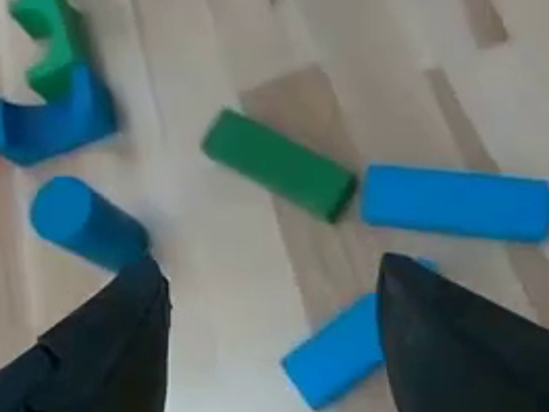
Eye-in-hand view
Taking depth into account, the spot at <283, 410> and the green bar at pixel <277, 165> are 0.109 m apart.
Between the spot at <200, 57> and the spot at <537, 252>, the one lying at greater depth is the spot at <200, 57>.
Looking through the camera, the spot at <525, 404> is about 0.068 m away.
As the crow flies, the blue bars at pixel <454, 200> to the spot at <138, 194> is 0.153 m.
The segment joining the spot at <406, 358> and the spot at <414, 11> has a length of 0.282 m.
